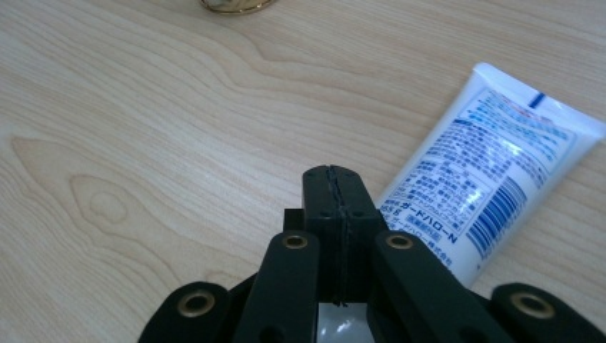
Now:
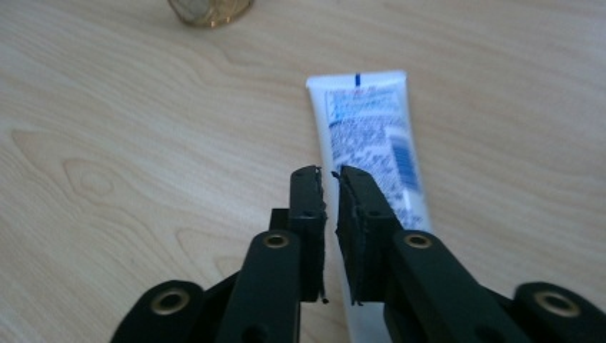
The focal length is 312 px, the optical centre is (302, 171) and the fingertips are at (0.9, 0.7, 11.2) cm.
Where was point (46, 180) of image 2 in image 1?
[50, 201]
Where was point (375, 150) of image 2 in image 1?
[475, 177]
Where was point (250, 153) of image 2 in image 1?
[294, 175]
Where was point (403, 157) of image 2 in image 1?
[504, 207]
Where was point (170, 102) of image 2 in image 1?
[194, 106]
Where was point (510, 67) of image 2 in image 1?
out of view
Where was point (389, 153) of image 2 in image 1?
[489, 192]
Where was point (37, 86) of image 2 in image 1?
[41, 84]
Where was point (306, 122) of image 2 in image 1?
[362, 136]
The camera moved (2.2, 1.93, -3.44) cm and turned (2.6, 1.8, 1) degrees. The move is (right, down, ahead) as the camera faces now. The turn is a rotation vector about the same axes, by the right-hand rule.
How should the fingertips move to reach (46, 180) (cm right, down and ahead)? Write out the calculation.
Match in image 1: (50, 201)
Lens distortion: small
Corrected for the turn = (50, 201) rotated by (-2.6, -1.8, -1) degrees = (33, 221)
Disparity in y = 221 - 180 = 41 px
Pixels from centre = 221 - 171 = 50 px
Depth = (focal length × move down - pixels from centre × move ahead) / disparity = (312 × 1.93 - 50 × (-3.44)) / 41 = (602.16 - (-172)) / 41 = 774.16 / 41 = 18.9 cm
Right of the camera ≈ -15.7 cm
Down from the camera ≈ 0.6 cm
From the fingertips = (right, down, depth) - fingertips = (-15.7, 0.6, 18.9) - (0.9, 0.7, 11.2) = (-16.6, -0.1, 7.7) cm
Between the fingers? no
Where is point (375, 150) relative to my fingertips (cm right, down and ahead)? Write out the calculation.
Match in image 1: (475, 177)
Lens distortion: small
Corrected for the turn = (475, 177) rotated by (-2.6, -1.8, -1) degrees = (463, 188)
Disparity in x = 463 - 375 = 88 px
Pixels from centre = 463 - 302 = 161 px
Depth = (focal length × move right - pixels from centre × move ahead) / disparity = (312 × 2.2 - 161 × (-3.44)) / 88 = (686.4 - (-553.84)) / 88 = 1240.24 / 88 = 14.1 cm
Right of the camera = (x - centre x) × depth / focal length = (375 - 302) × 14.1 / 312 = 3.3 cm
Down from the camera = (y - centre y) × depth / focal length = (150 - 171) × 14.1 / 312 = -0.9 cm
From the fingertips = (right, down, depth) - fingertips = (3.3, -0.9, 14.1) - (0.9, 0.7, 11.2) = (2.4, -1.6, 2.9) cm
Between the fingers? no
